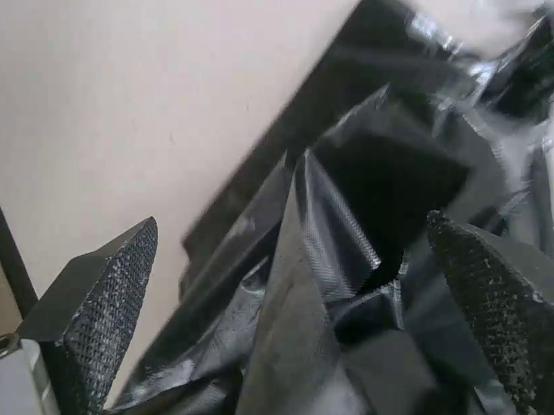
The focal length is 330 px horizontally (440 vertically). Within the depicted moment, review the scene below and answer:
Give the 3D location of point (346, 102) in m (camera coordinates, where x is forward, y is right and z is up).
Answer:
(0.350, 0.074, 0.084)

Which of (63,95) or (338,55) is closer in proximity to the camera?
(338,55)

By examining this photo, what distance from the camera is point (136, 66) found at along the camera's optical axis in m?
0.485

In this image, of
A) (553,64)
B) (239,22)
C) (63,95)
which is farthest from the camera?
(63,95)

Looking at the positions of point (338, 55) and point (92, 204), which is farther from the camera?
point (92, 204)

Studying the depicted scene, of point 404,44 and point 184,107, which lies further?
point 184,107

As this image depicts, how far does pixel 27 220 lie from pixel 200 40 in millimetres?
491

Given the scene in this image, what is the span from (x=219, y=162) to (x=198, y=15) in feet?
0.495

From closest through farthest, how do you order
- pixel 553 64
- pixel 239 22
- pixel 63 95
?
pixel 553 64
pixel 239 22
pixel 63 95

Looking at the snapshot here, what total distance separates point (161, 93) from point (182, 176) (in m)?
0.097

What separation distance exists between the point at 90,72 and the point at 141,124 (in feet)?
0.442

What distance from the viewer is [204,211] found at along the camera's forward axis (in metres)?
0.441

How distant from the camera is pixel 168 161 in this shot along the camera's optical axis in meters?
0.468

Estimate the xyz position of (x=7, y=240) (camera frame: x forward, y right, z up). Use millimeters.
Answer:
(654, -565, -52)

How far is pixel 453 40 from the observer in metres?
0.310

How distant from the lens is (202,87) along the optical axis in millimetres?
435

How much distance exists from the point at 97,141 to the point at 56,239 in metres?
0.190

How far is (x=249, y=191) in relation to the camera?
16.02 inches

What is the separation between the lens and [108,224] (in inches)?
20.95

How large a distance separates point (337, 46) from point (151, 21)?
28.1cm

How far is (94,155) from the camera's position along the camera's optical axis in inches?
21.13

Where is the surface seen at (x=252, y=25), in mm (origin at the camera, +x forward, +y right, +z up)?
(402, -31, 168)

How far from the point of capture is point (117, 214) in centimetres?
52.1
